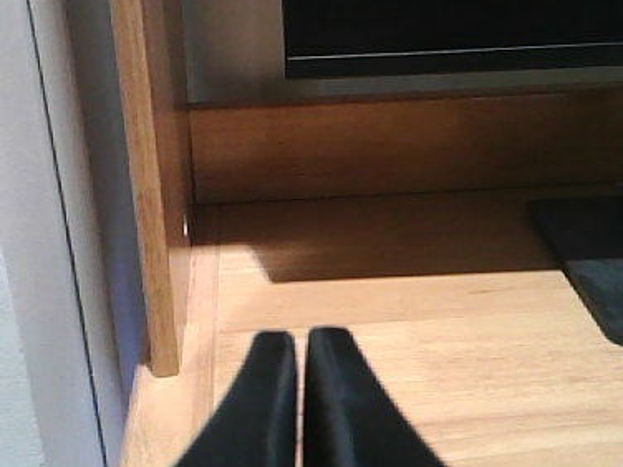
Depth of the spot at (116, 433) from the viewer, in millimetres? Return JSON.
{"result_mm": 615}
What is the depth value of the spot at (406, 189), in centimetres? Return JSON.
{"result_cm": 67.0}
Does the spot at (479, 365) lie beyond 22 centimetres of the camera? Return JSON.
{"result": true}
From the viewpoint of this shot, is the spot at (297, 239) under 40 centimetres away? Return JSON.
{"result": false}
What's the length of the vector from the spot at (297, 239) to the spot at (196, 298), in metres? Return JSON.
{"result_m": 0.101}
